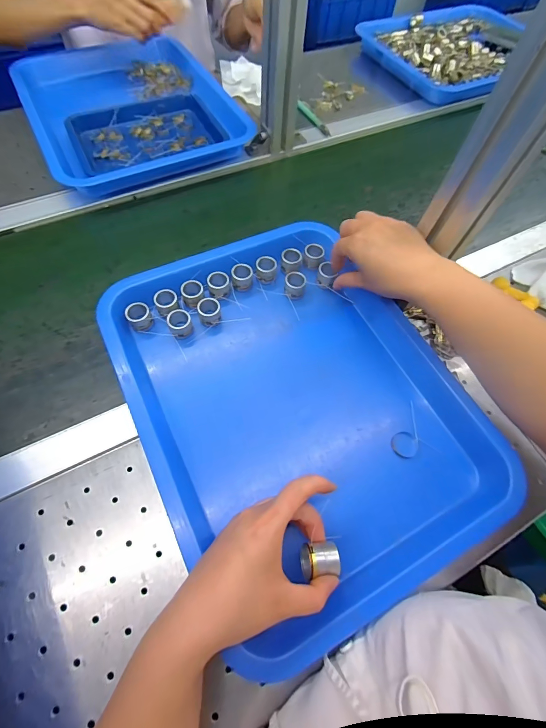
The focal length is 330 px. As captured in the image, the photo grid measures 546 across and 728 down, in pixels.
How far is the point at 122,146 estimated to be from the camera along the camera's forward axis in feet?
1.64

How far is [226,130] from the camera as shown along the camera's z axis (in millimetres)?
515

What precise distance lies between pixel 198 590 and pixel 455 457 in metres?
0.26

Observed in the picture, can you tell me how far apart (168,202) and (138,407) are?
331 millimetres

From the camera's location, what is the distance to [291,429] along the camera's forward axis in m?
0.34

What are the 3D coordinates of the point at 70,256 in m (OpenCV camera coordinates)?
(-0.260, -0.138, 0.427)

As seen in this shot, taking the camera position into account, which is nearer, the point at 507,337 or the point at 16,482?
the point at 507,337

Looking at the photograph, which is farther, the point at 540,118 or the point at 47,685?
the point at 47,685

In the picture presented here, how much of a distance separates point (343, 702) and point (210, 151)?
24.83 inches

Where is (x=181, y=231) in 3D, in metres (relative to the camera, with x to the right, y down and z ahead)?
(-0.126, -0.183, 0.458)

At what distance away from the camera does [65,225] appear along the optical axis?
0.45 metres

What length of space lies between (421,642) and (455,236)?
32.3 centimetres

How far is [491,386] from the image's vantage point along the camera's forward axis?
1.016 ft

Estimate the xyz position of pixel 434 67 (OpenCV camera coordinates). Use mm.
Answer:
(299, -550, 616)

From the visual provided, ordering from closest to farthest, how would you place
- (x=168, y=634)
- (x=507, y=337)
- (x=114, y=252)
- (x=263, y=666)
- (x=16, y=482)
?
(x=168, y=634) → (x=263, y=666) → (x=507, y=337) → (x=16, y=482) → (x=114, y=252)

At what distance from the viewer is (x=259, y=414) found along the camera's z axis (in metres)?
0.34

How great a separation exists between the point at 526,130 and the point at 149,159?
0.47 m

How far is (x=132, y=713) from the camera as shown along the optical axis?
0.639 feet

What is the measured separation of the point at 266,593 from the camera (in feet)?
0.71

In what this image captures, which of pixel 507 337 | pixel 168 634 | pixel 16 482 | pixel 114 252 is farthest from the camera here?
pixel 114 252

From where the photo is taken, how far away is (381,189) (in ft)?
1.72

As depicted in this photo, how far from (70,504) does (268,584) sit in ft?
0.64

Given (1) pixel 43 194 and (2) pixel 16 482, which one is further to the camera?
(1) pixel 43 194
